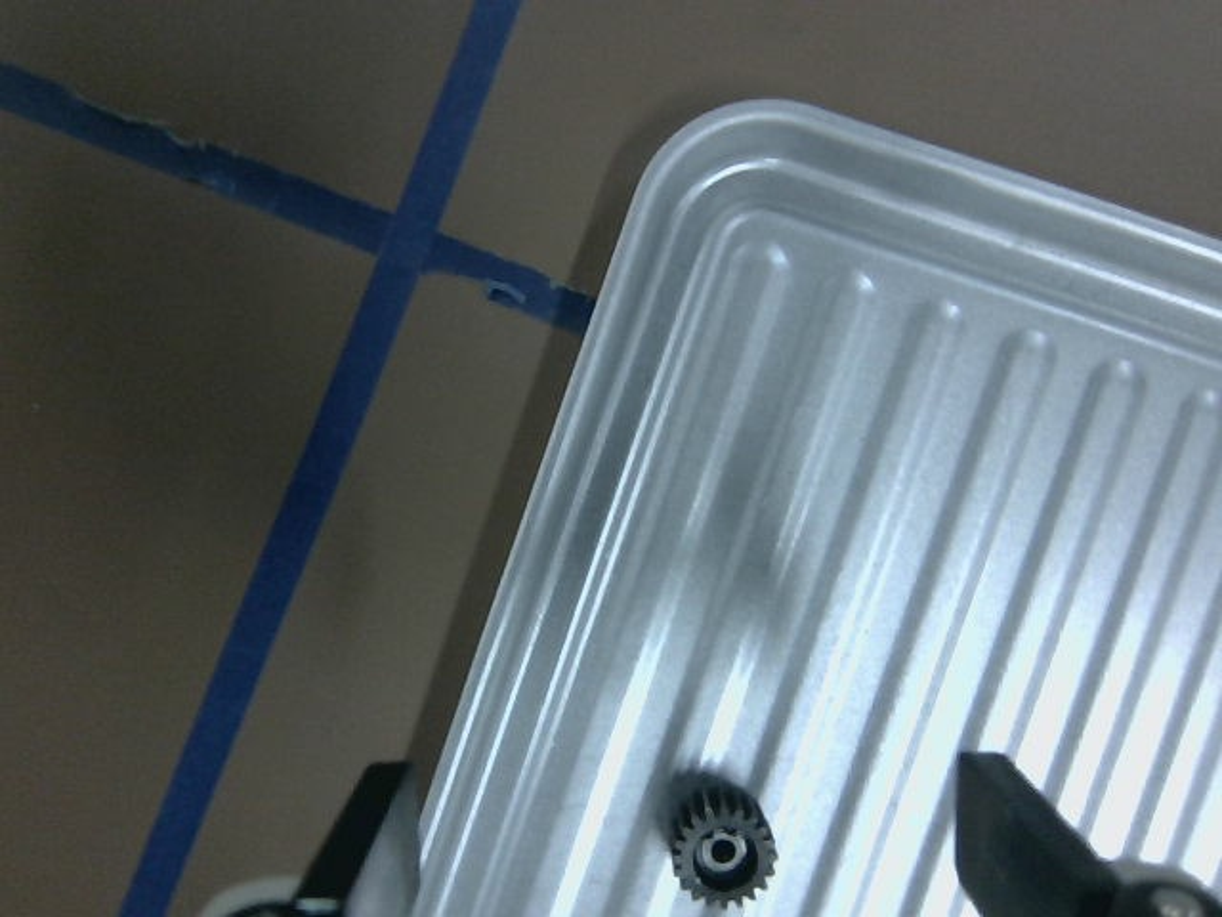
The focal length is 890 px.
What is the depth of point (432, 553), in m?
0.195
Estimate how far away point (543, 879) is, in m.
0.194
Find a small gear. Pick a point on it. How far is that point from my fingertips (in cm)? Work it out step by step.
Where the fingertips would meet: pixel (680, 781), depth ≈ 16.0 cm
Small gear: pixel (722, 849), depth ≈ 18.4 cm
Ahead = object depth − fingertip depth = 18.4 − 16.0 = 2.4 cm
Right of the fingertips ≈ 1.1 cm
Down from the fingertips ≈ 2.3 cm
Straight-line distance = √(ahead² + right² + down²) = √(2.4² + 1.1² + 2.3²) = 3.5 cm
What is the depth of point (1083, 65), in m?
0.189
